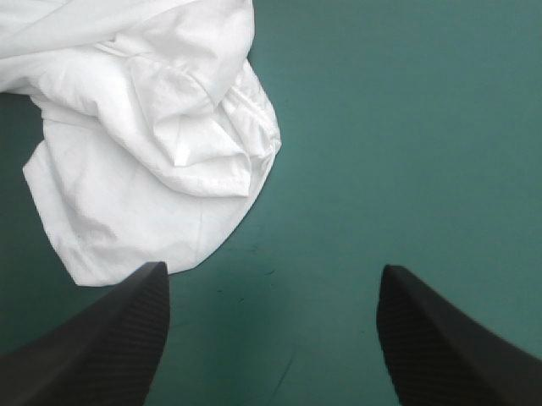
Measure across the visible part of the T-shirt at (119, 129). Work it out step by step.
True size ≈ 19.7 cm
Edges: (37, 145), (270, 102)
Size in the image = √((270 − 37)² + (145 − 102)²) = 237 px
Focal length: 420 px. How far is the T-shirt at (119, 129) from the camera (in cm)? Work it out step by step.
Depth = focal length × true size / size in the image = 420 × 19.7 / 237 = 34.9 cm
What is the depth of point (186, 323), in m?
0.33
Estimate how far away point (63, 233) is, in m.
0.34
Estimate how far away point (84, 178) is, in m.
0.34
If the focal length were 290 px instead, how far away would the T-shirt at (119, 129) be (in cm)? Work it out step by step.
Depth = focal length × true size / size in the image = 290 × 19.7 / 237 = 24.1 cm
